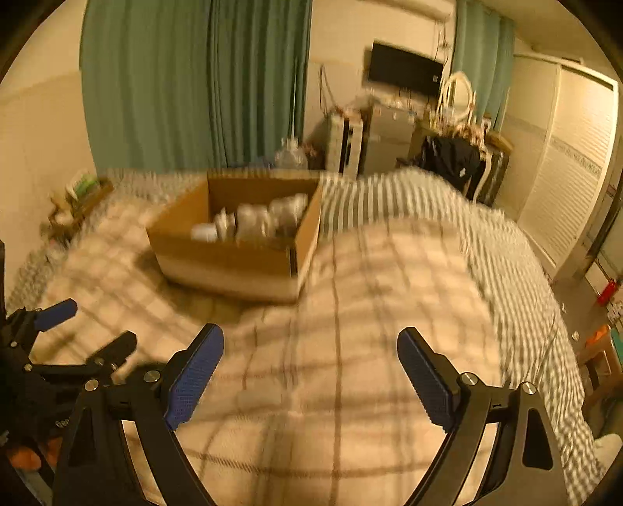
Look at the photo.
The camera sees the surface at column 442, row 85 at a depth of 5.3 ft.
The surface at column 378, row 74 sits 5.4 ft from the camera.
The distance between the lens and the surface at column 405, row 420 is 0.4 ft.
